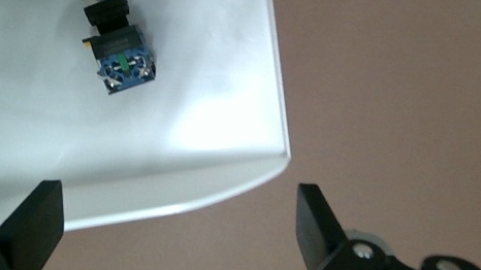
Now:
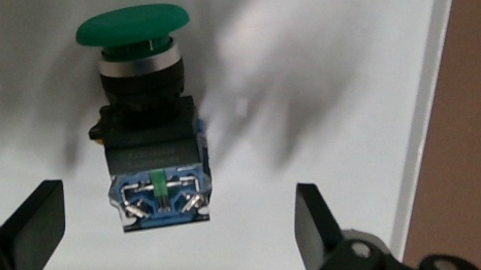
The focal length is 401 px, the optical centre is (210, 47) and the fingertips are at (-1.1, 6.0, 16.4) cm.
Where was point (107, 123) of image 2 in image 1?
[91, 37]
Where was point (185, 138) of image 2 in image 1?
[132, 32]
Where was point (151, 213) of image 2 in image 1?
[122, 81]
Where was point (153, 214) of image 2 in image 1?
[123, 82]
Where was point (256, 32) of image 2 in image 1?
out of view
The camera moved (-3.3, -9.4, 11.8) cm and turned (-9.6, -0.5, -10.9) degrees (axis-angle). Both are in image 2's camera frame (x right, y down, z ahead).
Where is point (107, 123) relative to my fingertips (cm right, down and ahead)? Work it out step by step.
Match in image 1: (91, 37)
Lens distortion: small
Without the rotation = (91, 37) rotated by (9.6, 0.5, 10.9) degrees = (103, -53)
Shift in y = -53 - 123 = -176 px
Pixels from centre = -53 - 47 = -100 px
Depth = (focal length * move down - pixels from centre * move ahead) / shift = (401 * (-9.4) - (-100) * 11.8) / (-176) = (-3769.4 - (-1180)) / (-176) = -2589.4 / (-176) = 14.7 cm
Right of the camera = (x - centre x) * depth / focal length = (107 - 210) * 14.7 / 401 = -3.8 cm
Down from the camera = (y - centre y) * depth / focal length = (123 - 47) * 14.7 / 401 = 2.8 cm
Offset = (right, down, depth) - fingertips = (-3.8, 2.8, 14.7) - (-1.1, 6.0, 16.4) = (-2.7, -3.2, -1.7) cm
Is that point where the fingertips would close? no
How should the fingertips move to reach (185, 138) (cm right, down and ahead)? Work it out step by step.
Match in image 1: (132, 32)
Lens distortion: small
Without the rotation = (132, 32) rotated by (9.6, 0.5, 10.9) degrees = (145, -51)
Shift in y = -51 - 138 = -189 px
Pixels from centre = -51 - 47 = -98 px
Depth = (focal length * move down - pixels from centre * move ahead) / shift = (401 * (-9.4) - (-98) * 11.8) / (-189) = (-3769.4 - (-1156.4)) / (-189) = -2613 / (-189) = 13.8 cm
Right of the camera = (x - centre x) * depth / focal length = (185 - 210) * 13.8 / 401 = -0.9 cm
Down from the camera = (y - centre y) * depth / focal length = (138 - 47) * 13.8 / 401 = 3.1 cm
Offset = (right, down, depth) - fingertips = (-0.9, 3.1, 13.8) - (-1.1, 6.0, 16.4) = (0.2, -2.9, -2.6) cm
Is that point where the fingertips would close? no
